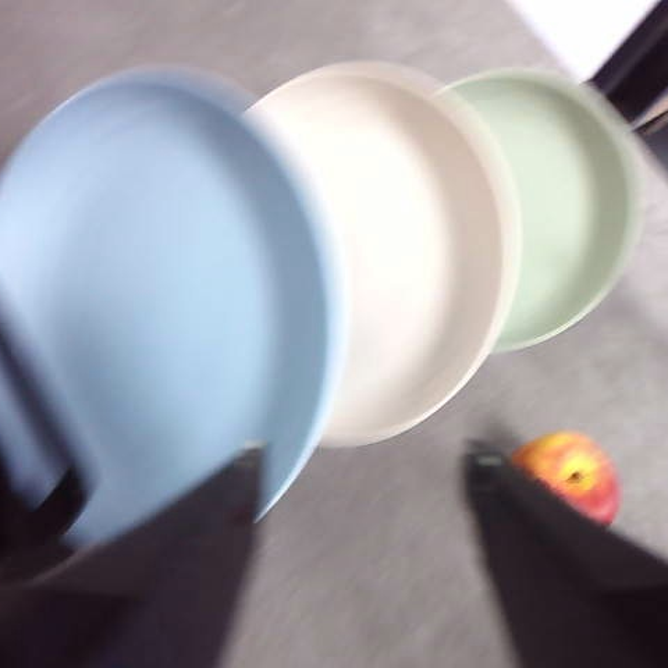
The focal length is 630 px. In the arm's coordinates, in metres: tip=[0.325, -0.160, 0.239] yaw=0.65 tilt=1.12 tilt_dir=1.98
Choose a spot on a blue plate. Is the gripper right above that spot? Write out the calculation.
Blue plate: at (149, 279)
Where the gripper would land: below the picture
Offset right in the picture ≈ -0.053 m
Offset up in the picture ≈ 0.143 m
Picture right, in the arm's axes = (cos(yaw), sin(yaw)) = (cos(0.65), sin(0.65)) = (0.796, 0.605)
Picture up, in the arm's axes = (-sin(yaw), cos(yaw)) = (-0.605, 0.796)
Move = offset right * picture right + offset up * picture up = -0.053 * (0.796, 0.605) + 0.143 * (-0.605, 0.796) = (-0.129, 0.082) m
Target = tip + move = (0.325, -0.160) + (-0.129, 0.082) = (0.196, -0.078) m
Length of the move = sqrt((-0.129)^2 + 0.082^2) = 0.153 m
Lined up (within 0.02 m)? 0.153 >= 0.02, so no
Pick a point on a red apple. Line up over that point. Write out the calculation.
Red apple: at (568, 472)
Where the gripper would land: below the picture
Offset right in the picture ≈ 0.222 m
Offset up in the picture ≈ 0.129 m
Picture right, in the arm's axes = (cos(yaw), sin(yaw)) = (cos(0.65), sin(0.65)) = (0.796, 0.605)
Picture up, in the arm's axes = (-sin(yaw), cos(yaw)) = (-0.605, 0.796)
Move = offset right * picture right + offset up * picture up = 0.222 * (0.796, 0.605) + 0.129 * (-0.605, 0.796) = (0.099, 0.237) m
Target = tip + move = (0.325, -0.160) + (0.099, 0.237) = (0.424, 0.077) m
Length of the move = sqrt(0.099^2 + 0.237^2) = 0.257 m
Lined up to begin with (within 0.02 m)? 0.257 >= 0.02, so no
